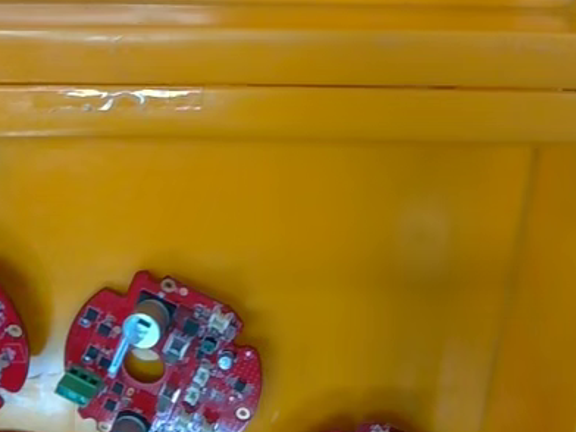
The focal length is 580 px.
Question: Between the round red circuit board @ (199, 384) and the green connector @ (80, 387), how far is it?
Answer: approx 5.3 cm

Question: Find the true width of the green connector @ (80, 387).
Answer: About 1.6 cm across.

